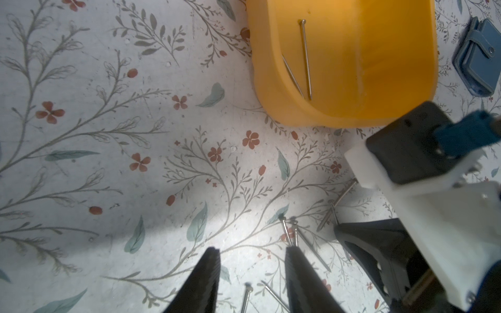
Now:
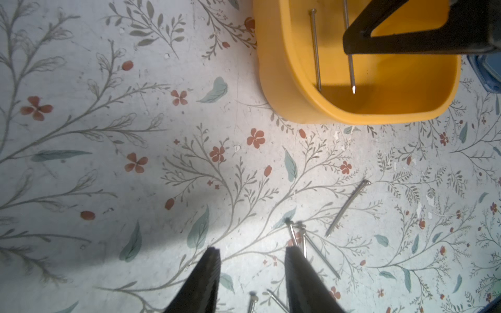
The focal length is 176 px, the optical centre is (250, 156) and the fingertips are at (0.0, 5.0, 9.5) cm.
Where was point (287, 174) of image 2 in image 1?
[280, 173]
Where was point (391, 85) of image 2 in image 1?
[378, 90]
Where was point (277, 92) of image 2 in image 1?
[270, 96]
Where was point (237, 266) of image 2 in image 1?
[233, 258]
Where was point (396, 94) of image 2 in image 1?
[382, 99]
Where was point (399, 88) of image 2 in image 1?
[385, 93]
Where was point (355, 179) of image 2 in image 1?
[345, 178]
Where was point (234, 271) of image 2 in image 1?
[230, 263]
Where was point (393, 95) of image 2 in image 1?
[379, 99]
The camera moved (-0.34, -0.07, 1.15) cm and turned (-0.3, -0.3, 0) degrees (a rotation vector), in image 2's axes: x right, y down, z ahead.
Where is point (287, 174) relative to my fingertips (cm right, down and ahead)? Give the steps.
In image 1: (280, 173)
Lens distortion: small
Without the rotation = (280, 173) rotated by (0.3, 0.3, 0) degrees = (281, 172)
Shift in x = 281 - 287 = -6 px, too small to triangulate
Depth ~ 16.3 cm
Right of the camera = (x - centre x) * depth / focal length = (287 - 250) * 16.3 / 176 = 3.4 cm
Down from the camera = (y - centre y) * depth / focal length = (174 - 156) * 16.3 / 176 = 1.7 cm
Offset = (right, down, depth) - fingertips = (3.4, 1.7, 16.3) - (0.0, 5.0, 9.5) = (3.4, -3.3, 6.8) cm
Would closing now pinch that exact spot? no
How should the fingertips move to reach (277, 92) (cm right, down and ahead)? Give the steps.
In image 1: (270, 96)
Lens distortion: small
Without the rotation = (270, 96) rotated by (0.3, 0.3, 0) degrees = (271, 95)
Shift in x = 271 - 277 = -6 px, too small to triangulate
Depth ~ 12.5 cm
Right of the camera ~ 1.9 cm
Down from the camera ~ -4.3 cm
Offset = (right, down, depth) - fingertips = (1.9, -4.3, 12.5) - (0.0, 5.0, 9.5) = (1.9, -9.3, 3.0) cm
Would closing now pinch that exact spot? no
